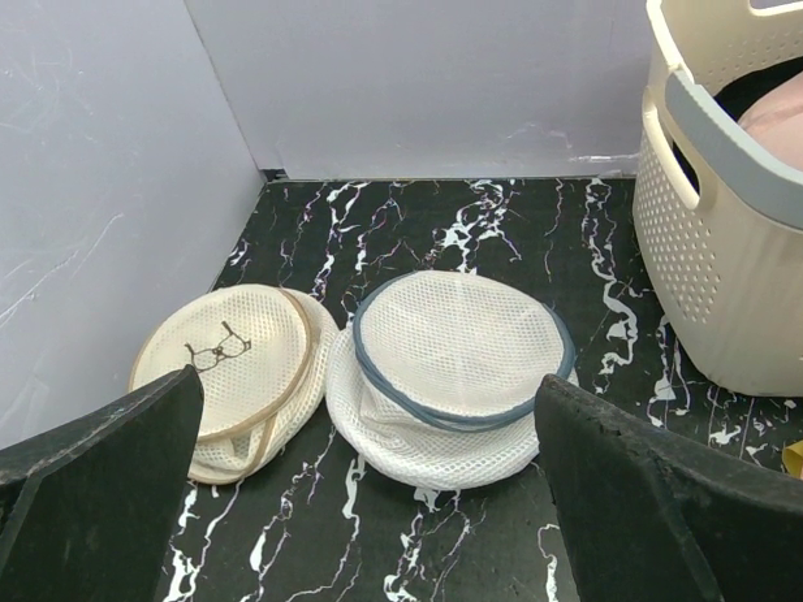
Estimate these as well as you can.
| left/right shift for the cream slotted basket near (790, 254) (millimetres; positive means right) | 217 |
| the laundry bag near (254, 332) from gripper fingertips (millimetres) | 363 |
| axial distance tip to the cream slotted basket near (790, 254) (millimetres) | 130 |
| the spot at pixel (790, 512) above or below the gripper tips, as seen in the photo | below |
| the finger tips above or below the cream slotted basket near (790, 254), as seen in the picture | below |
